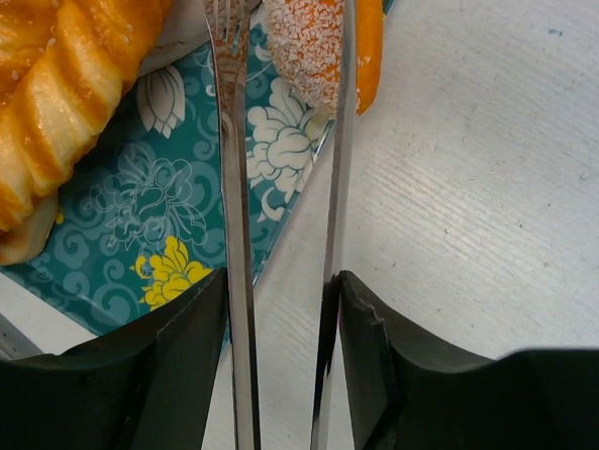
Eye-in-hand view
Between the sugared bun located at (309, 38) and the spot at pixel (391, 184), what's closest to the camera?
The sugared bun located at (309, 38).
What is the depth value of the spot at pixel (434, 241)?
21.9 cm.
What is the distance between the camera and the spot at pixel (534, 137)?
21.0 cm.
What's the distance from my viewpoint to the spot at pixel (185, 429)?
9.3 cm.
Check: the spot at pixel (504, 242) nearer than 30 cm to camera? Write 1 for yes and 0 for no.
1
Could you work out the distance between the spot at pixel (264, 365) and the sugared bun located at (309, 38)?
18.1 cm.
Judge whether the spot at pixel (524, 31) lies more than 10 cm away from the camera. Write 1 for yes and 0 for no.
1
